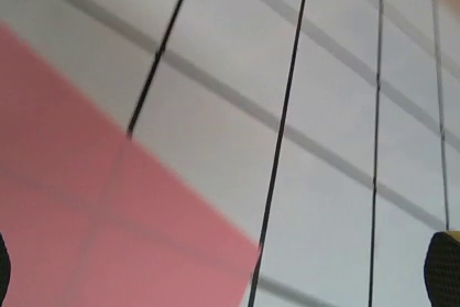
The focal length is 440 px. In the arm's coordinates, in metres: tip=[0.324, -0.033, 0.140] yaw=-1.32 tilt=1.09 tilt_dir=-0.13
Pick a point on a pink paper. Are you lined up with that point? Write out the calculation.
Pink paper: pixel (128, 265)
Going straight down, the gripper lands at: (43, 289)
Error right in the image ≈ 0.037 m
Error up in the image ≈ 0.012 m
Image right, in the arm's axes = (cos(yaw), sin(yaw)) = (cos(-1.32), sin(-1.32)) = (0.248, -0.969)
Image up, in the arm's axes = (-sin(yaw), cos(yaw)) = (0.969, 0.248)
Move = error right * image right + error up * image up = 0.037 * (0.248, -0.969) + 0.012 * (0.969, 0.248) = (0.021, -0.033) m
New position = tip + move = (0.324, -0.033) + (0.021, -0.033) = (0.345, -0.066) m
Distance to move = sqrt(0.021^2 + (-0.033)^2) = 0.039 m
Lined up (within 0.02 m)? 0.039 >= 0.02, so no
